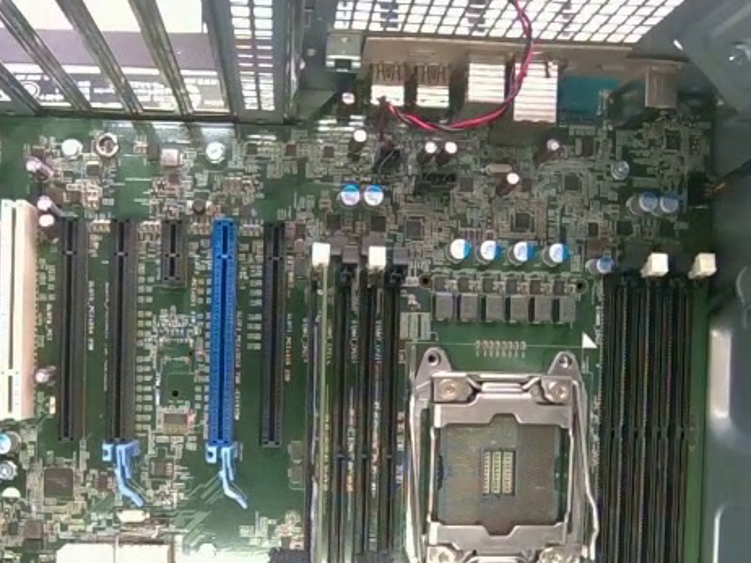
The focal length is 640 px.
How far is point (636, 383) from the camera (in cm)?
27.0
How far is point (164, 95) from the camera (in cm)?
24.3
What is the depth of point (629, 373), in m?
0.269
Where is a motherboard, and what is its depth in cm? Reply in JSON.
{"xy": [342, 337], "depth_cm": 26.6}
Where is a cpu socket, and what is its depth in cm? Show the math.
Pixel: (496, 480)
Endpoints: (407, 471), (587, 471)
Apparent size = 587 − 407 = 180 px
Real size ≈ 7.8 cm
Depth = focal length × real size ÷ apparent size = 640 × 7.8 ÷ 180 = 27.7 cm
